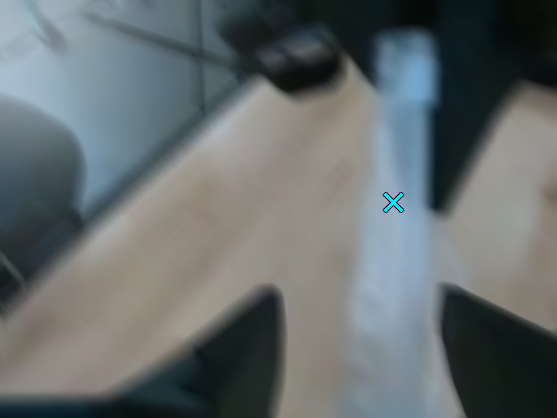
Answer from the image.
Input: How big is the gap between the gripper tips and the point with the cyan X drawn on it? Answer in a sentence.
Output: The point with the cyan X drawn on it is located 39 mm from the end effector's fingertips.
